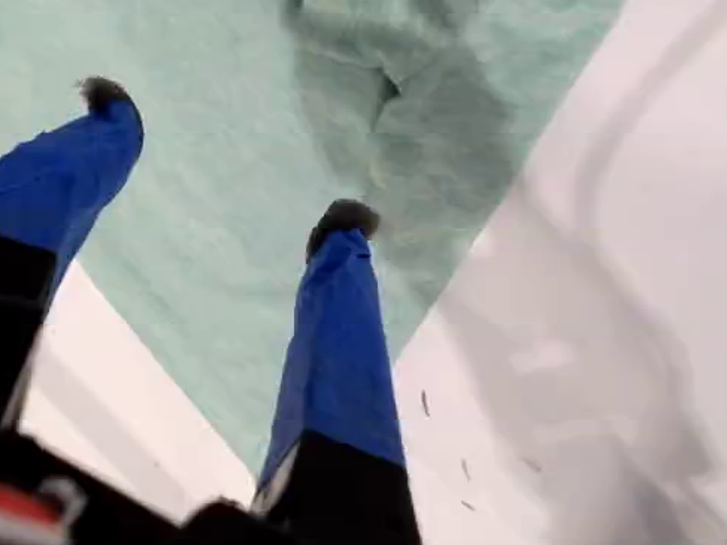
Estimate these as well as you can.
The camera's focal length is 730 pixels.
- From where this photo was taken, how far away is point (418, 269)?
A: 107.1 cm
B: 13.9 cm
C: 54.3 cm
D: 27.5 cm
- D: 27.5 cm
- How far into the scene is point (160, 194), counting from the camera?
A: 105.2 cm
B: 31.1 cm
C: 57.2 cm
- B: 31.1 cm
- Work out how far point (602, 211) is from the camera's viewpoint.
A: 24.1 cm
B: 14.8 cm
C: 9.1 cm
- A: 24.1 cm
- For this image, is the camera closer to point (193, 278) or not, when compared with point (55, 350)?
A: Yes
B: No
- A: Yes
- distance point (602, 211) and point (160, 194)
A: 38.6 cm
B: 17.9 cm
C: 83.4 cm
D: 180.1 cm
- B: 17.9 cm
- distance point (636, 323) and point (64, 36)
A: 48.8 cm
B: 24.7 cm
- B: 24.7 cm
